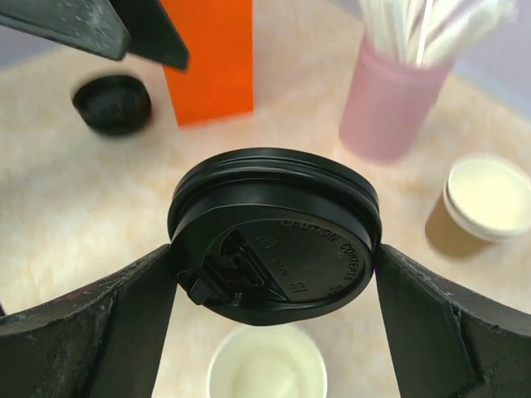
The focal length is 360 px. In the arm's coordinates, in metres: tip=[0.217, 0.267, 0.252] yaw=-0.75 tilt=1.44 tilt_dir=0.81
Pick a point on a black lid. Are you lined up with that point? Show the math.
Black lid: at (111, 99)
Where the gripper would land if lowered vertically: (276, 250)
Gap right in the picture ≈ -0.218 m
Gap up in the picture ≈ 0.310 m
Picture right, in the arm's axes = (cos(yaw), sin(yaw)) = (cos(-0.75), sin(-0.75)) = (0.732, -0.682)
Picture up, in the arm's axes = (-sin(yaw), cos(yaw)) = (0.682, 0.732)
Move = gap right * picture right + gap up * picture up = -0.218 * (0.732, -0.682) + 0.310 * (0.682, 0.732) = (0.052, 0.376) m
Target = tip + move = (0.217, 0.267) + (0.052, 0.376) = (0.269, 0.643) m
Length of the move = sqrt(0.052^2 + 0.376^2) = 0.380 m
Lined up (within 0.02 m)? 0.380 >= 0.02, so no
